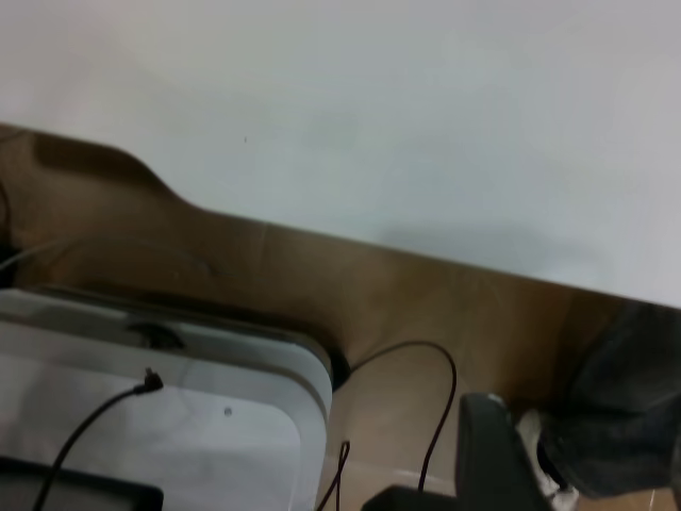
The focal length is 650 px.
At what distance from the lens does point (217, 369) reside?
29.51 inches

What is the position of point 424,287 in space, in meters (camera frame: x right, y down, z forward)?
(0.165, 0.050, 1.194)

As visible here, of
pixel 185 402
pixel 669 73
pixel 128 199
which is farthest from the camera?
pixel 128 199

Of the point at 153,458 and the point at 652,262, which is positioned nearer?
the point at 652,262

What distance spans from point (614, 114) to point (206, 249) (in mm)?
884

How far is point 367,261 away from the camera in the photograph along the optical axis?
1187mm

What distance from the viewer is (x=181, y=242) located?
117.8 centimetres

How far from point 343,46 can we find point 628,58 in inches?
6.73

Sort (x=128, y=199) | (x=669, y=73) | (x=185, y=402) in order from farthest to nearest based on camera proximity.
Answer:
(x=128, y=199)
(x=185, y=402)
(x=669, y=73)

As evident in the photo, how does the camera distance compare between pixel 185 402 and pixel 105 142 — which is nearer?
pixel 105 142

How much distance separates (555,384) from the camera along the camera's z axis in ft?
3.975

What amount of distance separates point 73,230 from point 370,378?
1.991ft

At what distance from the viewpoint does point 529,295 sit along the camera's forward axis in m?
1.192

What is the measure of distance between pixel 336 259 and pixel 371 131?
0.789 m

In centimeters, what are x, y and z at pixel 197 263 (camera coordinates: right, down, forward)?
(-25.1, 0.5, 118.3)

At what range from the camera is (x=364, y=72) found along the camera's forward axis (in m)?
0.397

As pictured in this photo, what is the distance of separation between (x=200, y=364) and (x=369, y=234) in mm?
405

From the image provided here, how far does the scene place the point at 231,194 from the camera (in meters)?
0.408

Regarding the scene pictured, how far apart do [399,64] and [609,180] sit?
0.147 metres

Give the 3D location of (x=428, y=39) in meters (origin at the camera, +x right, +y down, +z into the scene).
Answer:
(0.056, -0.134, 0.393)

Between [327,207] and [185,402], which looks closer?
[327,207]

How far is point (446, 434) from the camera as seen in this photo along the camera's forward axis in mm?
1228

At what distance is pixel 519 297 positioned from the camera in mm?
1193
